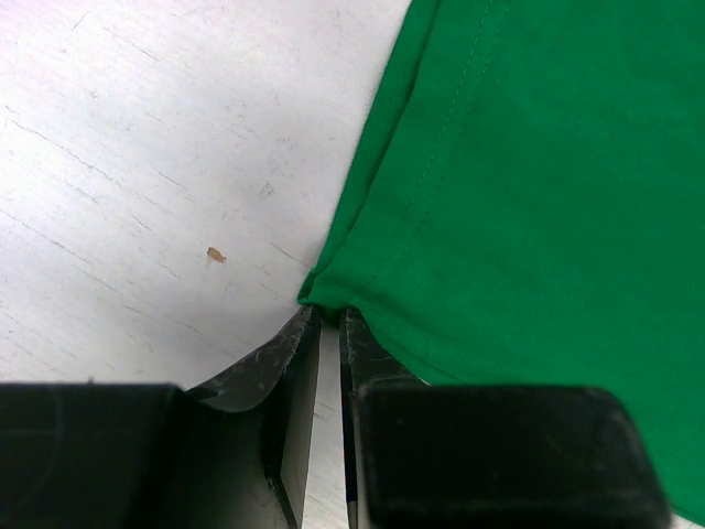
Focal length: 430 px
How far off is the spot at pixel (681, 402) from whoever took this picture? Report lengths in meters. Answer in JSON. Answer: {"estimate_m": 0.15}
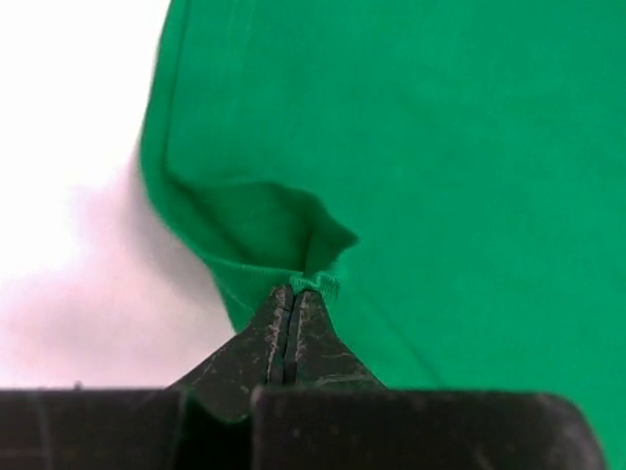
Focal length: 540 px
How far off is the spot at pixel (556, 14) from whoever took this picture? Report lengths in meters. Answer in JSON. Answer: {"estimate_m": 0.19}
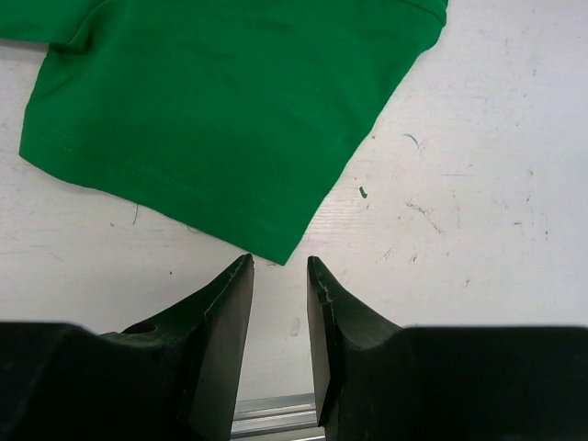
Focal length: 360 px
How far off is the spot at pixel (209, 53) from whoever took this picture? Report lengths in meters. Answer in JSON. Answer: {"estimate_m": 0.19}
